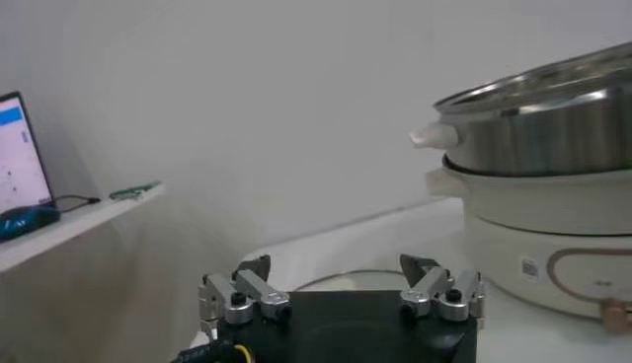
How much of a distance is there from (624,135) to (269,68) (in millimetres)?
571

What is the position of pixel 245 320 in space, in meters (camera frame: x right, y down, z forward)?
(-0.034, 0.064, 0.155)

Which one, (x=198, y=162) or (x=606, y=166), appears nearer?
(x=606, y=166)

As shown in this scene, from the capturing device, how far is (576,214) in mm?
269

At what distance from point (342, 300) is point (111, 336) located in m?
0.94

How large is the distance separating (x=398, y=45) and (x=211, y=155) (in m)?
0.45

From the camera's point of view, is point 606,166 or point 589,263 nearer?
point 606,166

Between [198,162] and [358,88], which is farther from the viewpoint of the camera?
[198,162]

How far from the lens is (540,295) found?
0.31 meters

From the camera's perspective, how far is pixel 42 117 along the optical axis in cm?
72.9

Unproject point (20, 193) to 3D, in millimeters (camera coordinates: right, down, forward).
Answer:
(-603, 14, 658)

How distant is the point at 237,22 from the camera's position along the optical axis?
64.6cm

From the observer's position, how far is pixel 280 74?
0.66 meters

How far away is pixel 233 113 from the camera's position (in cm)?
69.0

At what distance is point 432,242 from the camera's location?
0.53 m

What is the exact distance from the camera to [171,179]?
2.414 ft

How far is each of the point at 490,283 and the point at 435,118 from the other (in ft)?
1.22

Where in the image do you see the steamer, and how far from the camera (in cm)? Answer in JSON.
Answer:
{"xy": [553, 148], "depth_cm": 26.4}
